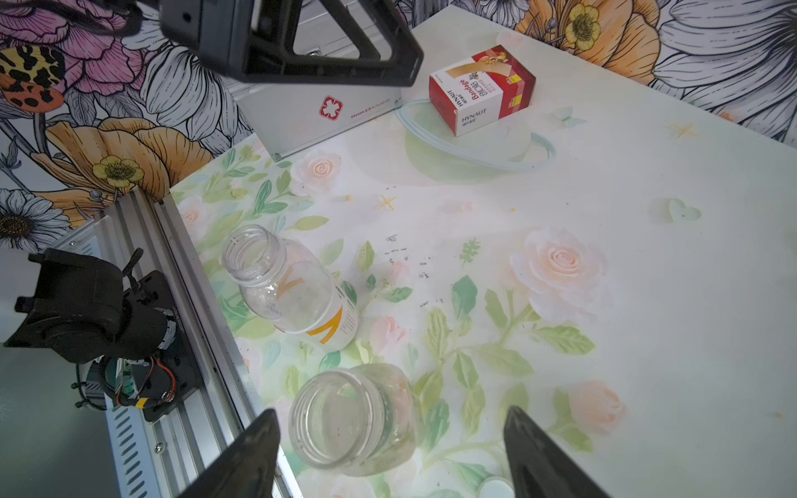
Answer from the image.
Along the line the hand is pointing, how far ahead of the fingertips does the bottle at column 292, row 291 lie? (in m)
roughly 0.120 m
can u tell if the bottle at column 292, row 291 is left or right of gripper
left
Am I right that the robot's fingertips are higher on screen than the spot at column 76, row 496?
yes
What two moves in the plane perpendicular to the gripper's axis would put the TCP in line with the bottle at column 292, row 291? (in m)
left: 0.079 m; down: 0.029 m
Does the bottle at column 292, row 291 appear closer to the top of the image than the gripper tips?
yes
